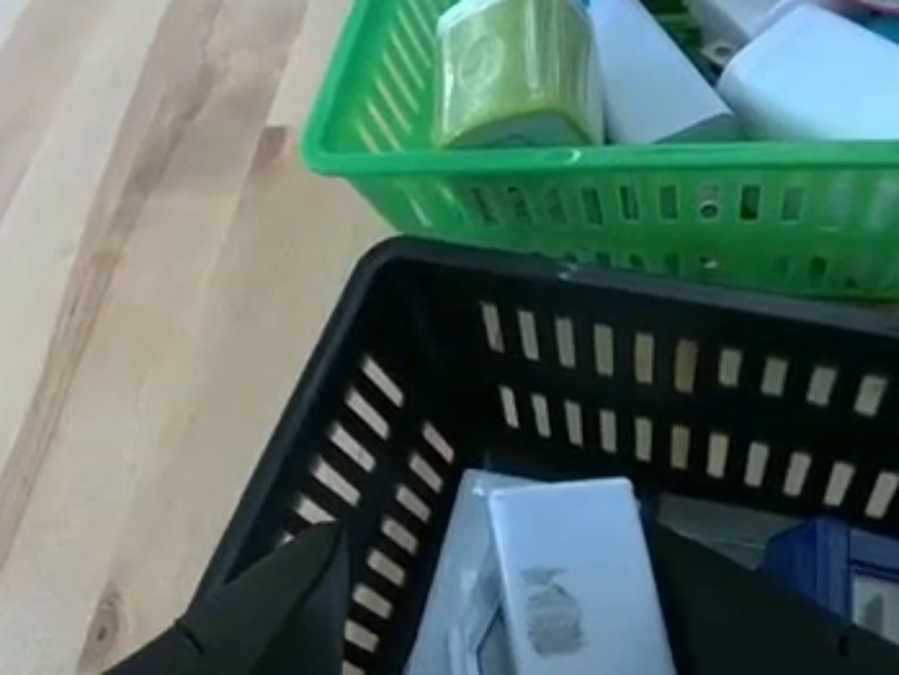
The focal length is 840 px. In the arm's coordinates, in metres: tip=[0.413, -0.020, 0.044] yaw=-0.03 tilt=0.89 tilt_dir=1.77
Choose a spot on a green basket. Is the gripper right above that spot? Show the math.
Green basket: at (712, 191)
Spot straight below the gripper: (549, 653)
Gap right in the picture ≈ 0.039 m
Gap up in the picture ≈ 0.065 m
Picture right, in the arm's axes = (cos(yaw), sin(yaw)) = (cos(-0.03), sin(-0.03)) = (1.000, -0.030)
Picture up, in the arm's axes = (-sin(yaw), cos(yaw)) = (0.030, 1.000)
Move = gap right × picture right + gap up × picture up = 0.039 × (1.000, -0.030) + 0.065 × (0.030, 1.000) = (0.041, 0.064) m
Goal = tip + move = (0.413, -0.020) + (0.041, 0.064) = (0.454, 0.044) m
Length of the move = √(0.041² + 0.064²) = 0.076 m
Lined up (within 0.02 m)? 0.076 ≥ 0.02, so no
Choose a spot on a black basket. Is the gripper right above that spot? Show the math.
Black basket: at (663, 343)
Spot straight below the gripper: (549, 653)
Gap right in the picture ≈ 0.027 m
Gap up in the picture ≈ 0.037 m
Picture right, in the arm's axes = (cos(yaw), sin(yaw)) = (cos(-0.03), sin(-0.03)) = (1.000, -0.030)
Picture up, in the arm's axes = (-sin(yaw), cos(yaw)) = (0.030, 1.000)
Move = gap right × picture right + gap up × picture up = 0.027 × (1.000, -0.030) + 0.037 × (0.030, 1.000) = (0.028, 0.036) m
Goal = tip + move = (0.413, -0.020) + (0.028, 0.036) = (0.441, 0.016) m
Length of the move = √(0.028² + 0.036²) = 0.046 m
Lined up (within 0.02 m)? 0.046 ≥ 0.02, so no
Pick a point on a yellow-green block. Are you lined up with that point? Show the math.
Yellow-green block: at (519, 68)
Spot straight below the gripper: (549, 653)
Gap right in the picture ≈ 0.009 m (as if seen from straight overhead; perspective puts the point's pixel left of the landing spot)
Gap up in the picture ≈ 0.089 m
Picture right, in the arm's axes = (cos(yaw), sin(yaw)) = (cos(-0.03), sin(-0.03)) = (1.000, -0.030)
Picture up, in the arm's axes = (-sin(yaw), cos(yaw)) = (0.030, 1.000)
Move = gap right × picture right + gap up × picture up = 0.009 × (1.000, -0.030) + 0.089 × (0.030, 1.000) = (0.012, 0.089) m
Goal = tip + move = (0.413, -0.020) + (0.012, 0.089) = (0.425, 0.069) m
Length of the move = √(0.012² + 0.089²) = 0.090 m
Lined up (within 0.02 m)? 0.090 ≥ 0.02, so no
